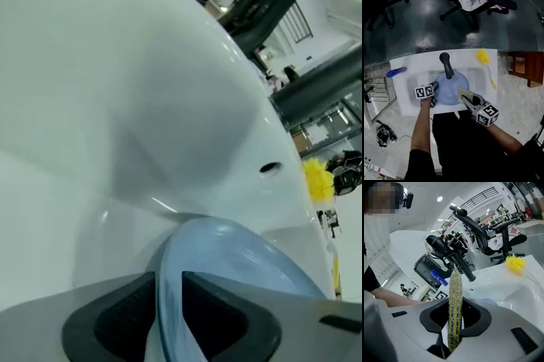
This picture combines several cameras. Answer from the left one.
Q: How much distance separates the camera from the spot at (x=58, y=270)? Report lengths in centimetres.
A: Looks like 6.8 centimetres.
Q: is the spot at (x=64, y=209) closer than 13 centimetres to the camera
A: yes
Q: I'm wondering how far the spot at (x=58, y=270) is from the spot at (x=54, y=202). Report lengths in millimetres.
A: They're about 42 millimetres apart.
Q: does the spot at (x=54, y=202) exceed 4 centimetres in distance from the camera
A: yes
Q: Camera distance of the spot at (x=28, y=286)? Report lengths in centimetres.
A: 5.3 centimetres from the camera.
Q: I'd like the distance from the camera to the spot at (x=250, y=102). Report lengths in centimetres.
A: Roughly 10.1 centimetres from the viewpoint.
